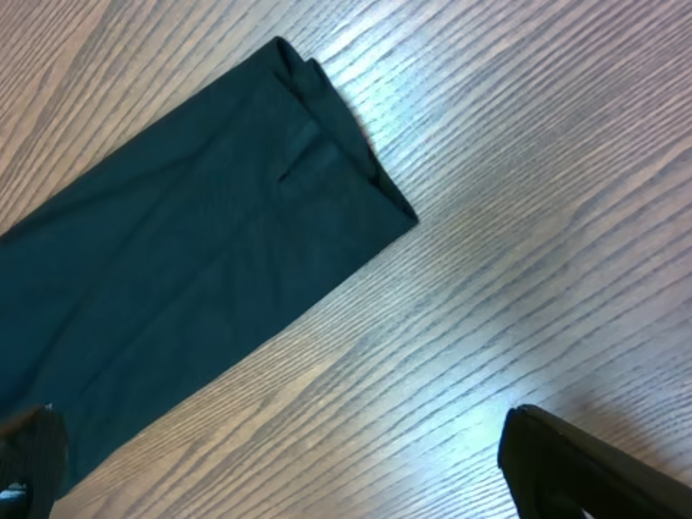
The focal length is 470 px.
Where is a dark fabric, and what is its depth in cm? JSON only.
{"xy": [163, 265], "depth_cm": 32.9}
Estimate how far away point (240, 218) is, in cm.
30.6
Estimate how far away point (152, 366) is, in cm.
34.7
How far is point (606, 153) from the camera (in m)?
0.25
